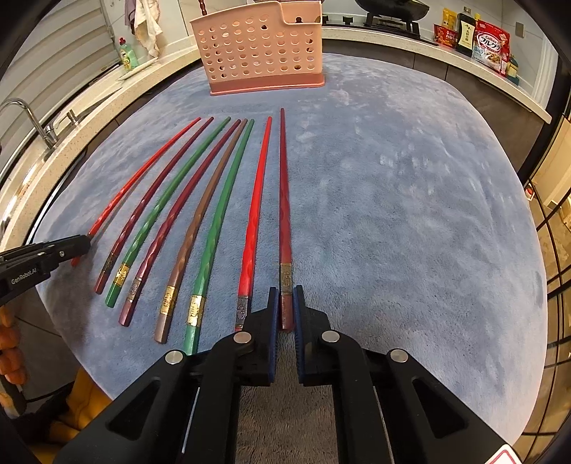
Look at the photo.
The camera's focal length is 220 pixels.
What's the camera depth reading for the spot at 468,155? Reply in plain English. Roughly 17.7 cm.
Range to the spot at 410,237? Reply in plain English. Close to 13.8 cm.
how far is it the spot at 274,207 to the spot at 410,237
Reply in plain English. About 10.1 cm apart.
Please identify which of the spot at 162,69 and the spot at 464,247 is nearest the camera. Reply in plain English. The spot at 464,247 is the nearer one.
